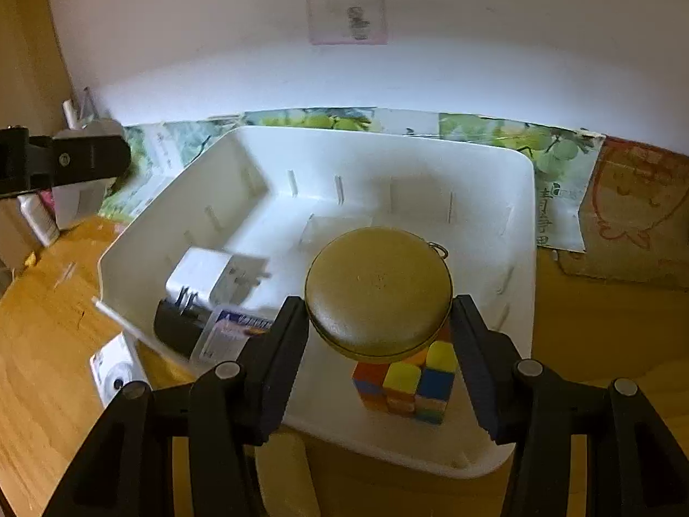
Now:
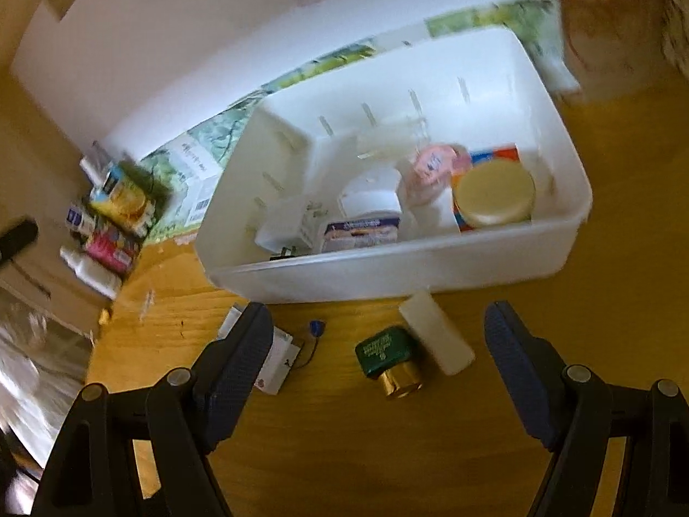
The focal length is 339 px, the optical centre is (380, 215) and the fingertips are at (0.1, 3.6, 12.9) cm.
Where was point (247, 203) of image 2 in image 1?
[177, 232]
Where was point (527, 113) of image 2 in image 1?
[508, 265]
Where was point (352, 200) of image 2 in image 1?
[270, 285]
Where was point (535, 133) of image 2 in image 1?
[504, 296]
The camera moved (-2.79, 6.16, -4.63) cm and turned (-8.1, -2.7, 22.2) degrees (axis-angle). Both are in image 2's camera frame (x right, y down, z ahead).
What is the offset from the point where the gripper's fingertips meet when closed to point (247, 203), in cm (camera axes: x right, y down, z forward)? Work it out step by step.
Match in image 1: (177, 232)
Lens distortion: too large to triangulate
Depth: about 34.0 cm
Right of the camera: about -14.1 cm
Down from the camera: about -1.3 cm
From the fingertips = (right, down, depth) - fingertips = (-14.1, -1.3, 34.0) - (0.1, 3.6, 12.9) = (-14.2, -4.9, 21.1) cm
Would the fingertips close on that exact spot? no
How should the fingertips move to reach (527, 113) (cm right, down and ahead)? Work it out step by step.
Match in image 1: (508, 265)
Lens distortion: too large to triangulate
Depth: about 30.1 cm
Right of the camera: about 14.6 cm
Down from the camera: about -10.1 cm
From the fingertips = (right, down, depth) - fingertips = (14.6, -10.1, 30.1) - (0.1, 3.6, 12.9) = (14.5, -13.7, 17.2) cm
Would the fingertips close on that exact spot? no
